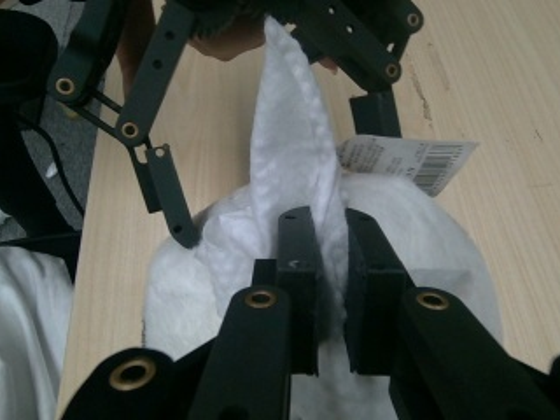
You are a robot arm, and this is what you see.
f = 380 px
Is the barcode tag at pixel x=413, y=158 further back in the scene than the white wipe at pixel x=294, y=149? yes
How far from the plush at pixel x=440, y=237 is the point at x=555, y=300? Straight line: 7.2 inches.
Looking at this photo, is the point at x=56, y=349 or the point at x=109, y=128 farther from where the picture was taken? I'd go with the point at x=56, y=349.
